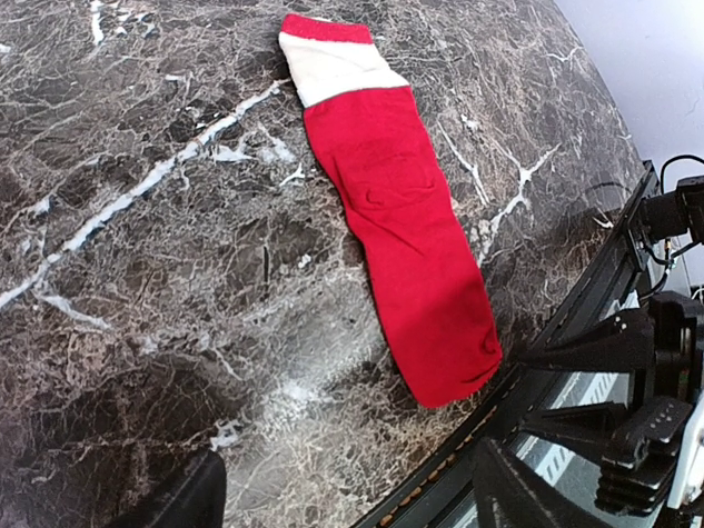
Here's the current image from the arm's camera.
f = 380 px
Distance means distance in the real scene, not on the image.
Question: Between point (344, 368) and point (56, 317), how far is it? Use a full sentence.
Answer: Measured point to point, point (56, 317) and point (344, 368) are 14.1 centimeters apart.

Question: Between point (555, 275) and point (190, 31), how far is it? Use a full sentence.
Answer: Measured point to point, point (190, 31) and point (555, 275) are 32.6 centimeters apart.

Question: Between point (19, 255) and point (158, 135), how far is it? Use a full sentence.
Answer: Measured point to point, point (158, 135) and point (19, 255) are 8.8 centimeters apart.

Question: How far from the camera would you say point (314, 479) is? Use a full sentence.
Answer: The camera's distance to point (314, 479) comes out to 17.1 centimeters.

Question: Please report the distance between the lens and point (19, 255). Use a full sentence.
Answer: Measured from the camera, point (19, 255) is 12.4 centimeters away.

